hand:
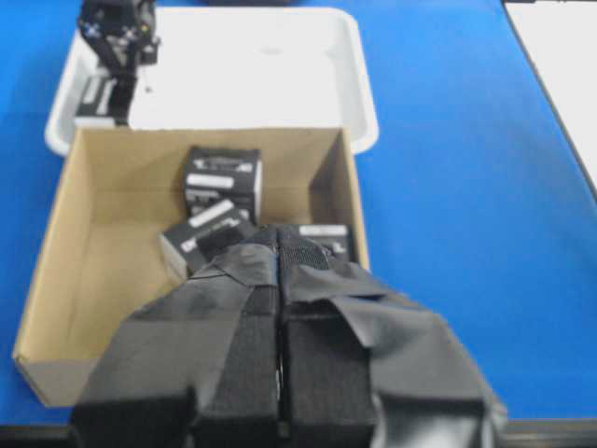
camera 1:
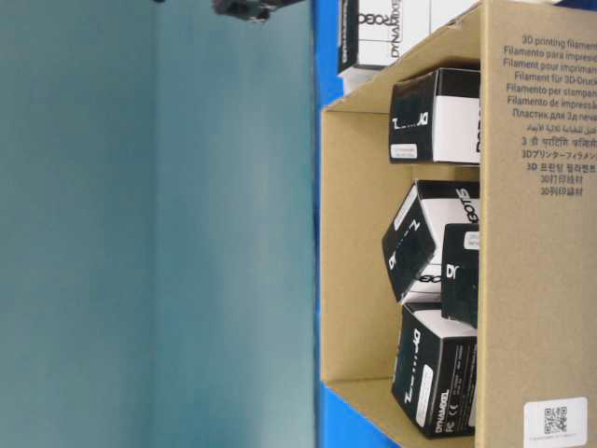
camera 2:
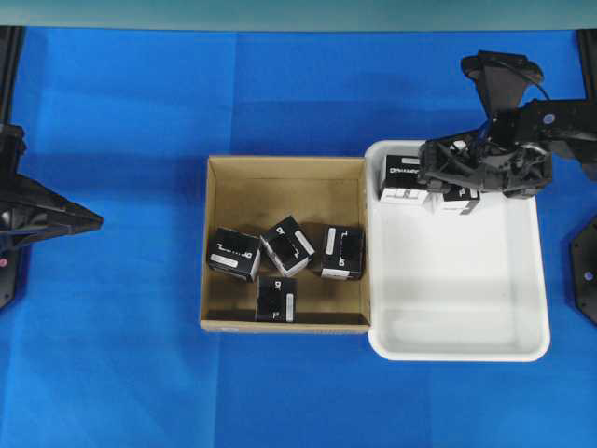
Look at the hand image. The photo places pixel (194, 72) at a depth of 64.7 centimetres.
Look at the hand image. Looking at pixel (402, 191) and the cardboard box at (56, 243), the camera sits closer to the cardboard box at (56, 243).
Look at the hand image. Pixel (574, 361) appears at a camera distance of 44.1 centimetres.
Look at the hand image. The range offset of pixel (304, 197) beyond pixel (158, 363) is 44.7 centimetres.
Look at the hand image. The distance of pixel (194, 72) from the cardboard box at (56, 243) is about 29.8 centimetres.
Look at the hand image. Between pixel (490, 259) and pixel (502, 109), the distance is 20.7 centimetres.
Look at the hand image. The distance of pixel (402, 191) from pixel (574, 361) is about 20.0 centimetres.
